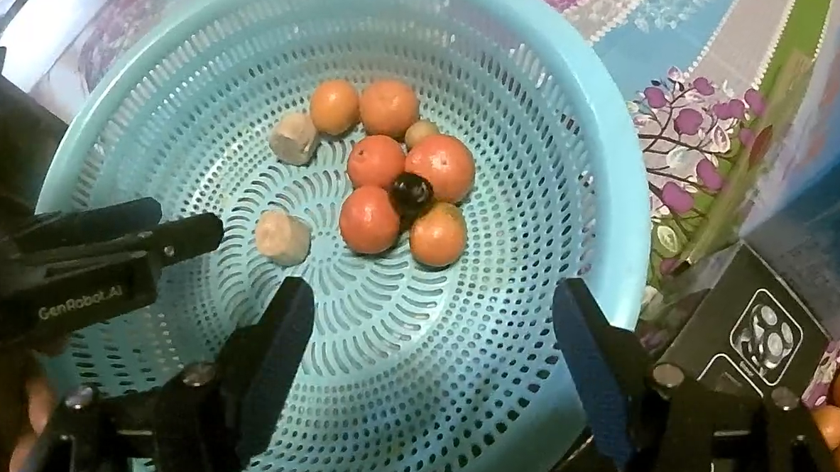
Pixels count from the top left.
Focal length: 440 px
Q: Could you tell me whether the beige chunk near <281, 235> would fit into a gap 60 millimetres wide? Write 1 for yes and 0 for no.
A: 1
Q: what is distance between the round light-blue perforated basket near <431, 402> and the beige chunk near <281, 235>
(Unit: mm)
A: 136 millimetres
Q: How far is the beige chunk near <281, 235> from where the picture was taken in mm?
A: 263 millimetres
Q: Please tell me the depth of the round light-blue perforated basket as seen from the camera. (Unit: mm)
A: 224 millimetres
